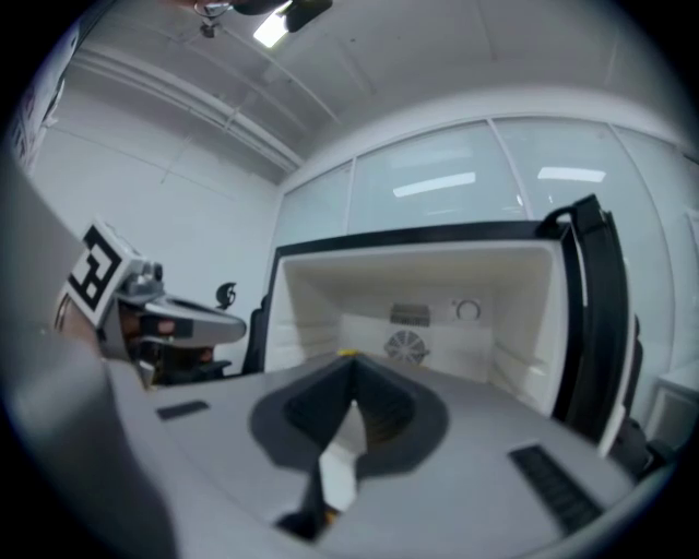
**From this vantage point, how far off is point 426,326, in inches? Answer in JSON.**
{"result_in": 12.4}

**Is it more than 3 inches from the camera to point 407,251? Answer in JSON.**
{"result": true}

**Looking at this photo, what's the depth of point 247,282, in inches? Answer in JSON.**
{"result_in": 63.9}

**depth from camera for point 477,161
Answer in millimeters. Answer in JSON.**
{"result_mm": 682}

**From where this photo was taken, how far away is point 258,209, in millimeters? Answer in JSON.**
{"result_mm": 1772}

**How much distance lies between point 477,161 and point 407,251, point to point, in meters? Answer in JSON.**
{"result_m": 1.036}

